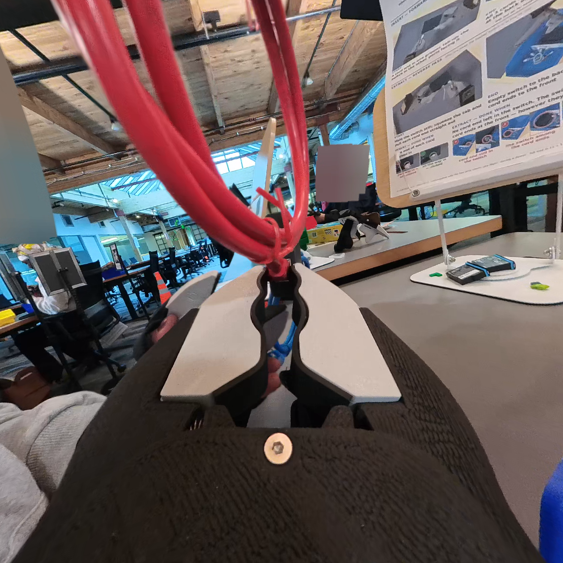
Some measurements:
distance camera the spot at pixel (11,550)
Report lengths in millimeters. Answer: About 123 mm
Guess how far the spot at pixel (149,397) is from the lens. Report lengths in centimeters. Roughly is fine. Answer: About 6 cm
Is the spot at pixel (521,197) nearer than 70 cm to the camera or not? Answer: No
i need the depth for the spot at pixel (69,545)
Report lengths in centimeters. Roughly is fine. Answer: About 4 cm
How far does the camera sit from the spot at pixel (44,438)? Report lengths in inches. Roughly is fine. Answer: About 8 in
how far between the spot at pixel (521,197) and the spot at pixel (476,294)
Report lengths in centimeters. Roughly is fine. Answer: About 187 cm
